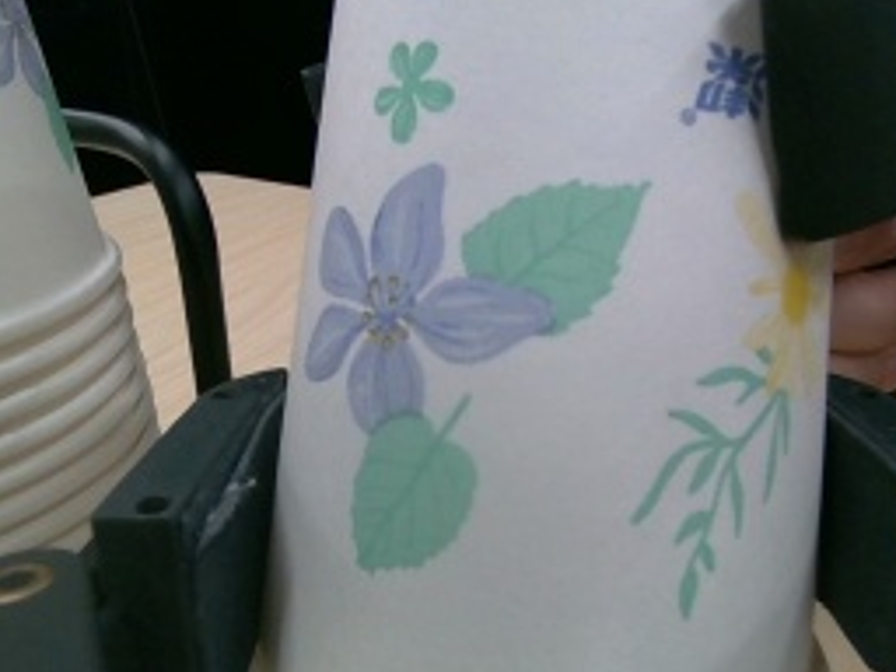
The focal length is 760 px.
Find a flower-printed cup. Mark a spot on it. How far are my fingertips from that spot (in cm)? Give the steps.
Where the fingertips would meet: pixel (527, 415), depth ≈ 11.2 cm
Flower-printed cup: pixel (537, 631), depth ≈ 6.4 cm
Forward = object depth − fingertip depth = 6.4 − 11.2 = -4.8 cm
Right of the fingertips ≈ -0.4 cm
Down from the fingertips ≈ 1.6 cm
Total distance = √(forward² + right² + down²) = √((-4.8)² + (-0.4)² + 1.6²) = 5.1 cm
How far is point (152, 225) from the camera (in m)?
0.50
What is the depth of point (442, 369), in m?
0.06
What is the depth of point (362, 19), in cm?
6.5
